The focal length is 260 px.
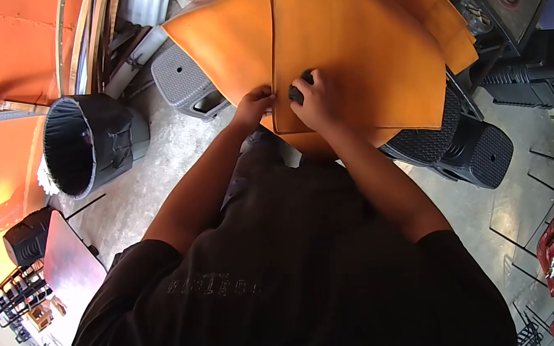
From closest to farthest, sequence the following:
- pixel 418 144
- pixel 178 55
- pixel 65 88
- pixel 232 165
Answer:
pixel 232 165
pixel 418 144
pixel 178 55
pixel 65 88

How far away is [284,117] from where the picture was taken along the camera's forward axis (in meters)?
0.609

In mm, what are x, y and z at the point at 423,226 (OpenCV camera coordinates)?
(232, 88, 353)

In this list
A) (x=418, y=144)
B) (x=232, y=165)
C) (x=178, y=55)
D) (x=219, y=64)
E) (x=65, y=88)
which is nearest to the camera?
(x=232, y=165)

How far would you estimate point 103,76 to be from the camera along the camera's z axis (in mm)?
1341

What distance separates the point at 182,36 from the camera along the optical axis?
1.975 ft

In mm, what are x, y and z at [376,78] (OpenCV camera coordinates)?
(252, -241, 584)

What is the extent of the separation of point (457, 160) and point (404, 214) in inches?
34.63

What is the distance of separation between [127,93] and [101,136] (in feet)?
2.065

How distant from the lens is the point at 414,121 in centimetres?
64.4

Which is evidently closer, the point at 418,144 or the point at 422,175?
the point at 418,144

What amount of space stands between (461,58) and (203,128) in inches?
60.22

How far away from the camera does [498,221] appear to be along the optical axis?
146.7cm

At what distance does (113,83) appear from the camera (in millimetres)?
1363

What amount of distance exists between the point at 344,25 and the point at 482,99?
1.449 meters

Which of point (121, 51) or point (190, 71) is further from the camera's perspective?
point (121, 51)

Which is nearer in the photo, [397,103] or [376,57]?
[376,57]

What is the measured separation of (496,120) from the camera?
50.17 inches

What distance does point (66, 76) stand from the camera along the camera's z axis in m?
1.191

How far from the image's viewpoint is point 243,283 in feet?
0.685

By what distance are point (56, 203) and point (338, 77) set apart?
2.958m

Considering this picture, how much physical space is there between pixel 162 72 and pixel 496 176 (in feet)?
5.300

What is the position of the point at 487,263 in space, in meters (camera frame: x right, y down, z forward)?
(1.803, 0.824, 1.549)
